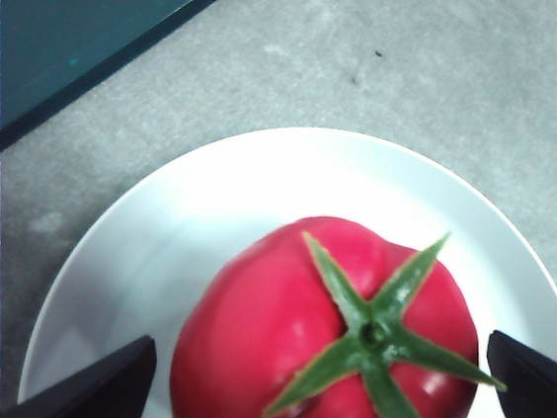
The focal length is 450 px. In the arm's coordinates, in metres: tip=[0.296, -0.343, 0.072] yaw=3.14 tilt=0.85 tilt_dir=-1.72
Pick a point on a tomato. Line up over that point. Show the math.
Tomato: at (313, 354)
Spot straight below the gripper: (327, 345)
Error right in the picture ≈ -0.008 m
Error up in the picture ≈ -0.009 m
Picture right, in the arm's axes = (cos(yaw), sin(yaw)) = (cos(3.14), sin(3.14)) = (-1.000, 0.002)
Picture up, in the arm's axes = (-sin(yaw), cos(yaw)) = (-0.002, -1.000)
Move = error right * picture right + error up * picture up = -0.008 * (-1.000, 0.002) + (-0.009) * (-0.002, -1.000) = (0.008, 0.009) m
New position = tip + move = (0.296, -0.343) + (0.008, 0.009) = (0.304, -0.334) m
Distance to move = sqrt(0.008^2 + 0.009^2) = 0.012 m
Lined up before the move (within 0.02 m)? 0.012 < 0.02, so yes
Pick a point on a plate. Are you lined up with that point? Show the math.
Plate: at (197, 197)
Spot straight below the gripper: (327, 345)
Error right in the picture ≈ -0.045 m
Error up in the picture ≈ 0.061 m
Picture right, in the arm's axes = (cos(yaw), sin(yaw)) = (cos(3.14), sin(3.14)) = (-1.000, 0.002)
Picture up, in the arm's axes = (-sin(yaw), cos(yaw)) = (-0.002, -1.000)
Move = error right * picture right + error up * picture up = -0.045 * (-1.000, 0.002) + 0.061 * (-0.002, -1.000) = (0.045, -0.061) m
New position = tip + move = (0.296, -0.343) + (0.045, -0.061) = (0.341, -0.404) m
Distance to move = sqrt(0.045^2 + (-0.061)^2) = 0.076 m
Lined up (within 0.02 m)? 0.076 >= 0.02, so no
